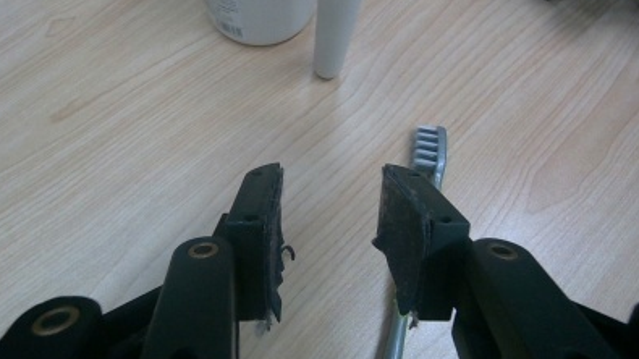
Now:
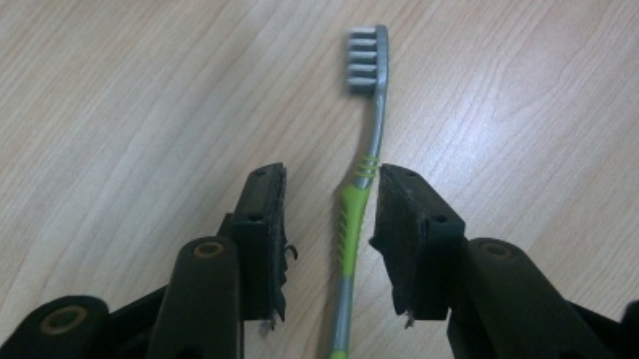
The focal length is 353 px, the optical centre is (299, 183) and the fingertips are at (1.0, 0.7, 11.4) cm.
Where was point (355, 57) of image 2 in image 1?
[421, 144]
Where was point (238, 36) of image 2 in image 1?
[332, 118]
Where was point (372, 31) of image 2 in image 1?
[434, 129]
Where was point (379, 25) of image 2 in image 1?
[439, 126]
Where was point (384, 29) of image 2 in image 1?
[443, 130]
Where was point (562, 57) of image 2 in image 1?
[580, 173]
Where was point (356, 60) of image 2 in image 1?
[422, 147]
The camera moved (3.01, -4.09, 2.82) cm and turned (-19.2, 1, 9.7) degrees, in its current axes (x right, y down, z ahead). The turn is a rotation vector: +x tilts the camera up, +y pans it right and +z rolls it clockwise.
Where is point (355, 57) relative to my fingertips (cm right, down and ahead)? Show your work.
Same point in image 1: (421, 144)
Lens distortion: small
With the camera's turn undone = (421, 144) rotated by (19.2, -1, -9.7) degrees = (407, -7)
Disparity in y = -7 − 57 = -64 px
Pixels from centre = -7 − 183 = -190 px
Depth = (focal length × move down − pixels from centre × move ahead) ÷ disparity = (353 × (-4.09) − (-190) × 2.82) ÷ (-64) = (-1443.77 − (-535.8)) ÷ (-64) = -907.97 ÷ (-64) = 14.2 cm
Right of the camera = (x − centre x) × depth ÷ focal length = (355 − 299) × 14.2 ÷ 353 = 2.3 cm
Down from the camera = (y − centre y) × depth ÷ focal length = (57 − 183) × 14.2 ÷ 353 = -5.1 cm
From the fingertips = (right, down, depth) − fingertips = (2.3, -5.1, 14.2) − (1.0, 0.7, 11.4) = (1.3, -5.8, 2.8) cm
Is that point where the fingertips would close? no
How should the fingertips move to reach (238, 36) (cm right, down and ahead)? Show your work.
Same point in image 1: (332, 118)
Lens distortion: small
With the camera's turn undone = (332, 118) rotated by (19.2, -1, -9.7) degrees = (306, -22)
Disparity in x = 306 − 238 = 68 px
Pixels from centre = 306 − 299 = 7 px
Depth = (focal length × move right − pixels from centre × move ahead) ÷ disparity = (353 × 3.01 − 7 × 2.82) ÷ 68 = (1062.53 − 19.74) ÷ 68 = 1042.79 ÷ 68 = 15.3 cm
Right of the camera = (x − centre x) × depth ÷ focal length = (238 − 299) × 15.3 ÷ 353 = -2.6 cm
Down from the camera = (y − centre y) × depth ÷ focal length = (36 − 183) × 15.3 ÷ 353 = -6.4 cm
From the fingertips = (right, down, depth) − fingertips = (-2.6, -6.4, 15.3) − (1.0, 0.7, 11.4) = (-3.6, -7.1, 3.9) cm
Is that point where the fingertips would close? no
